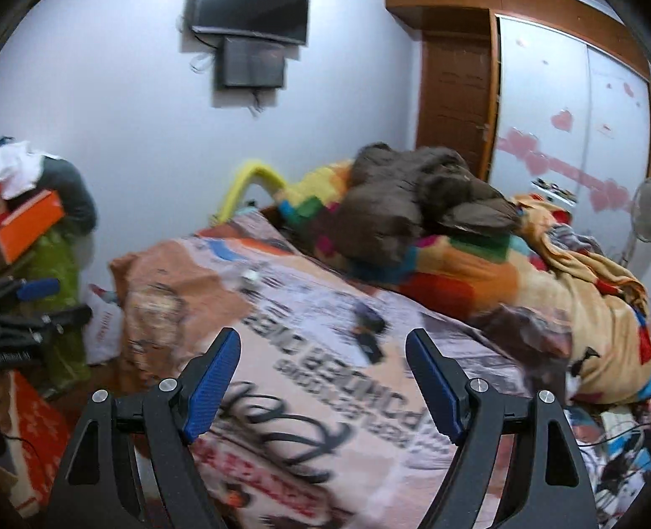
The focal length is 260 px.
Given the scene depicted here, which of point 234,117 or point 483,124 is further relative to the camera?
point 483,124

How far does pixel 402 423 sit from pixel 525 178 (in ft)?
6.758

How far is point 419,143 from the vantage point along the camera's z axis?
256.5 centimetres

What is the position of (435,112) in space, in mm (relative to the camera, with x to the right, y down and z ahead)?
(1202, -1655, 2263)

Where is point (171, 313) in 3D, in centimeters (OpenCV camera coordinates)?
(-28.3, 9.1, 41.0)

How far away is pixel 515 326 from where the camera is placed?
38.7 centimetres

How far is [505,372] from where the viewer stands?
0.318m

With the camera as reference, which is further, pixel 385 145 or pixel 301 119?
pixel 301 119

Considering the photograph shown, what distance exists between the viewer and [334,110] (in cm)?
165.5

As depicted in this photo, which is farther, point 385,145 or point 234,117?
point 234,117

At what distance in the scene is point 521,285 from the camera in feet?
1.376

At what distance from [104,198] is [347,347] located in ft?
3.905

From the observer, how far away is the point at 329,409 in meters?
0.292

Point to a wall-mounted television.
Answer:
(250, 13)

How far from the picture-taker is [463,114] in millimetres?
2066

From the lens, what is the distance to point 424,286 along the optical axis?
527mm

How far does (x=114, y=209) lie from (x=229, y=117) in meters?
0.745

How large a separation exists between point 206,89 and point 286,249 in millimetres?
958
